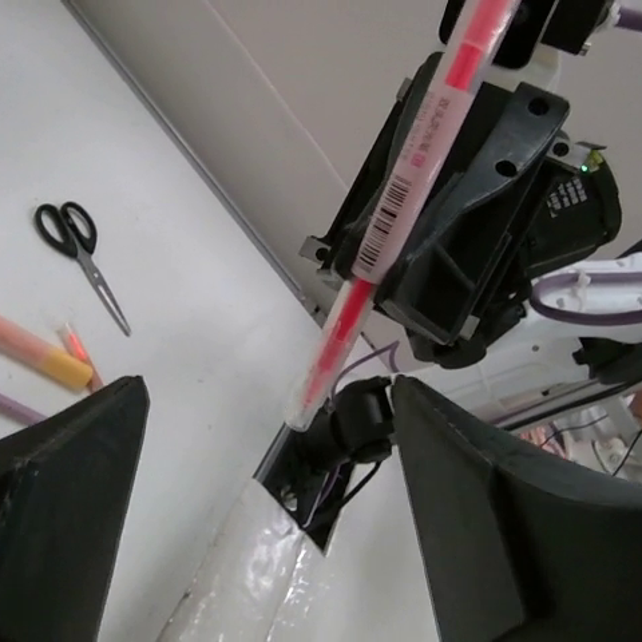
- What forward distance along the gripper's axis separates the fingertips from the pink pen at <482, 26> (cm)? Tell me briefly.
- Something like 3.3cm.
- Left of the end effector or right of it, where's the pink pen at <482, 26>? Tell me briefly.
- Looks like right.
